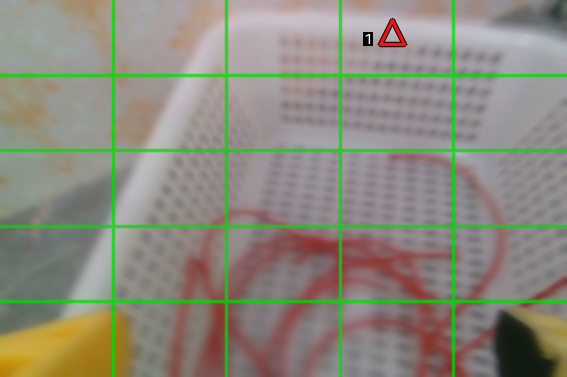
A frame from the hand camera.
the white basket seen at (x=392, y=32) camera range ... 0.31 metres
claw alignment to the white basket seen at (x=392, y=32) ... right: 0.06 metres, then up: 0.03 metres
